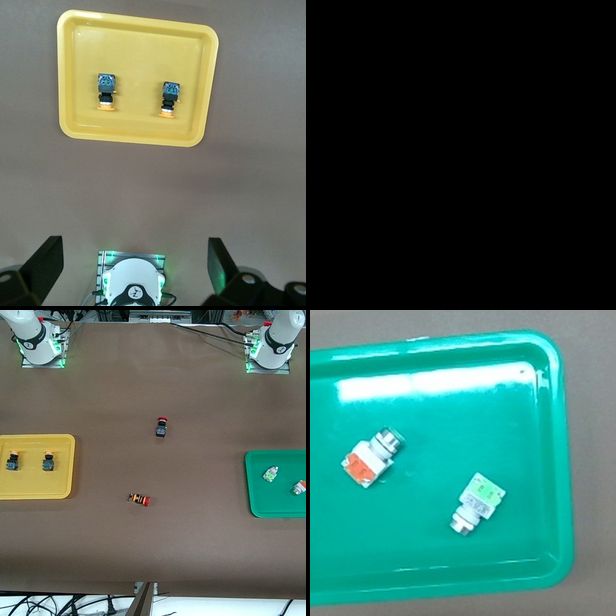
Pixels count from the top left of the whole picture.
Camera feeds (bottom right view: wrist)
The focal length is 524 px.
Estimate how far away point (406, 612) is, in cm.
58.8
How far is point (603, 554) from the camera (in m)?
0.572
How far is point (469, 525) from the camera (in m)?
0.541
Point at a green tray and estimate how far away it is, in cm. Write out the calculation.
Location: (407, 576)
Endpoints: (396, 343), (418, 597)
Apparent size = √((418 - 396)² + (597 - 343)²) = 255 px
Physical size ≈ 26.2 cm
Depth = focal length · physical size / apparent size = 524 · 26.2 / 255 = 53.8 cm
